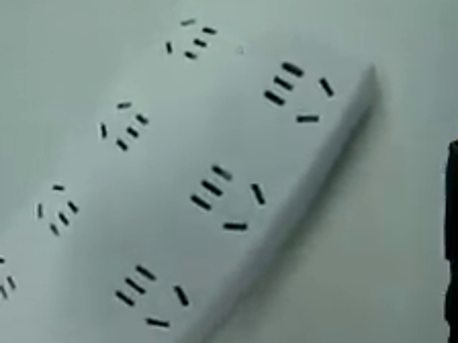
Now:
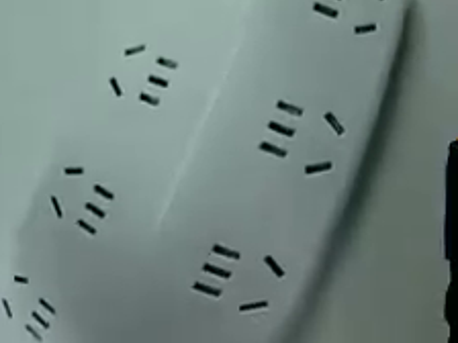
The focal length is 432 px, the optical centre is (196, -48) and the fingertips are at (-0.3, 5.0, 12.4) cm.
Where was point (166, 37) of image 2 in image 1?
[147, 99]
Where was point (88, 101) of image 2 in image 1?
[81, 138]
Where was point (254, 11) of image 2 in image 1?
[216, 90]
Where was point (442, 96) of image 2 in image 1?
[399, 165]
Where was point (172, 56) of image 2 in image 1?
[147, 115]
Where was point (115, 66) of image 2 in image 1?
[107, 115]
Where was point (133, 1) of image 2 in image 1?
[134, 65]
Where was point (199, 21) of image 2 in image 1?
[174, 91]
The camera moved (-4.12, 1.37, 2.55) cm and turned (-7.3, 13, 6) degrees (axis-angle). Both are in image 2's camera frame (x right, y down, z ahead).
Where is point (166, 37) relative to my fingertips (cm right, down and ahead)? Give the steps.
In image 1: (147, 99)
Lens distortion: small
Corrected for the turn = (147, 99) rotated by (7.3, -13, -6) degrees = (60, 55)
Disparity in x = 60 - 166 = -106 px
Pixels from centre = 60 - 196 = -136 px
Depth = (focal length * move right - pixels from centre * move ahead) / disparity = (432 * (-4.12) - (-136) * 2.55) / (-106) = (-1779.84 - (-346.8)) / (-106) = -1433.04 / (-106) = 13.5 cm
Right of the camera = (x - centre x) * depth / focal length = (166 - 196) * 13.5 / 432 = -0.9 cm
Down from the camera = (y - centre y) * depth / focal length = (37 - (-48)) * 13.5 / 432 = 2.7 cm
Offset = (right, down, depth) - fingertips = (-0.9, 2.7, 13.5) - (-0.3, 5.0, 12.4) = (-0.6, -2.3, 1.1) cm
Would the fingertips close on that exact spot? no
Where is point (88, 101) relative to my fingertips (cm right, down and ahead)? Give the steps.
In image 1: (81, 138)
Lens distortion: noticeable, but triangulation still works here
Corrected for the turn = (81, 138) rotated by (7.3, -13, -6) degrees = (-5, 105)
Disparity in x = -5 - 88 = -93 px
Pixels from centre = -5 - 196 = -201 px
Depth = (focal length * move right - pixels from centre * move ahead) / disparity = (432 * (-4.12) - (-201) * 2.55) / (-93) = (-1779.84 - (-512.55)) / (-93) = -1267.29 / (-93) = 13.6 cm
Right of the camera: about -3.6 cm
Down from the camera: about 5.0 cm
Offset = (right, down, depth) - fingertips = (-3.6, 5.0, 13.6) - (-0.3, 5.0, 12.4) = (-3.3, 0.0, 1.2) cm
Would the fingertips close on that exact spot? maybe
